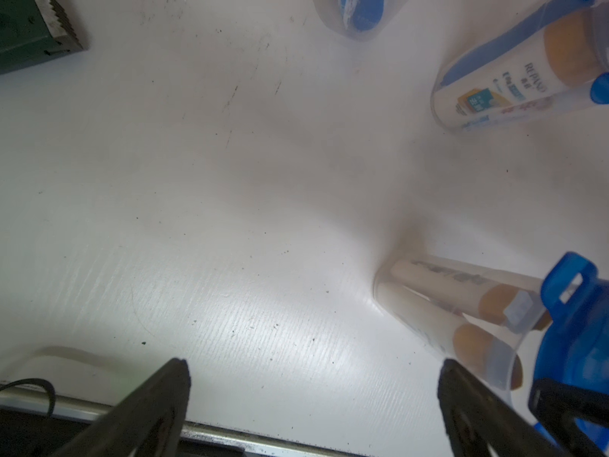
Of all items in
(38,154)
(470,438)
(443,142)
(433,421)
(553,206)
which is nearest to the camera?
(470,438)

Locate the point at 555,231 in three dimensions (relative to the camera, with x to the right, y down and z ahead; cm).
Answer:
(31.5, 0.3, 30.7)

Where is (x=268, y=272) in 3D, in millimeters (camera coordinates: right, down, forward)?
(-31, 36, 223)

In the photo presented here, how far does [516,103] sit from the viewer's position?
0.617 feet

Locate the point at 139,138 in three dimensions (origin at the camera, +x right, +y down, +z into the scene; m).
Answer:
(-0.122, -0.062, 0.193)

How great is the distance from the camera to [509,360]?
130 millimetres

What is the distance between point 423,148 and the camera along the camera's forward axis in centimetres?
25.2

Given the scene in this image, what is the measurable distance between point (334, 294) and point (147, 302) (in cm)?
15.5

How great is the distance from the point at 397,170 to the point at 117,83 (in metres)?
0.237

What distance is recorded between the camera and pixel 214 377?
0.718 ft

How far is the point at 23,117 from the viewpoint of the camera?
6.95 inches

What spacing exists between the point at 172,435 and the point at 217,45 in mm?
230

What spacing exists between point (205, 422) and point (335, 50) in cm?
32.1

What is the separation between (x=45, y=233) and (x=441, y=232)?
1.099 feet

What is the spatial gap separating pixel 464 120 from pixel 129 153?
28.4cm

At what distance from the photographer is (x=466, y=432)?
0.078m

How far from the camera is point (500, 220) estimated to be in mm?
283

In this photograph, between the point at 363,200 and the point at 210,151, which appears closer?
the point at 210,151

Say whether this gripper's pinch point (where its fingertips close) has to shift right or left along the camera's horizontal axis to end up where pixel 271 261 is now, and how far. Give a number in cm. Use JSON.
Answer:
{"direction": "left", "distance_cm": 3.2}

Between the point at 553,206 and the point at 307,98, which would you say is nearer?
the point at 307,98

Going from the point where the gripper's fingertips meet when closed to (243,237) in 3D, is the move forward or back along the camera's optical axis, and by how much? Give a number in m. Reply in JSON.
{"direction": "forward", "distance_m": 0.121}

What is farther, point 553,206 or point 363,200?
point 553,206

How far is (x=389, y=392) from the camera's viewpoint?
26.4cm

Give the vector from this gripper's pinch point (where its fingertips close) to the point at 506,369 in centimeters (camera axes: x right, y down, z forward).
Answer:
(10.3, 1.9, 3.5)

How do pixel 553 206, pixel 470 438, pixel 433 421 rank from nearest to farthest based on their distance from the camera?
pixel 470 438
pixel 433 421
pixel 553 206

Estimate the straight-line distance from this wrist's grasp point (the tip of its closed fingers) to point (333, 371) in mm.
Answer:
173

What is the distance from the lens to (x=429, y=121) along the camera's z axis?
25.1 cm
